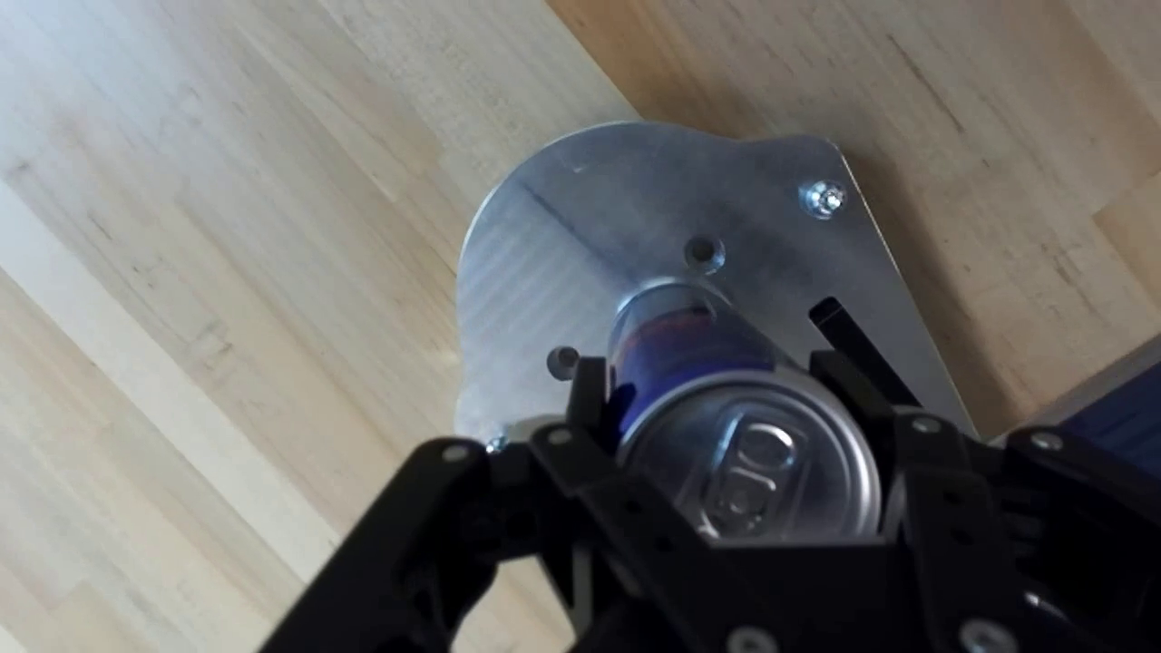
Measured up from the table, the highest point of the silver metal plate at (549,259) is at 0.02 m.
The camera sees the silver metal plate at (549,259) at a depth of 0.26 m.
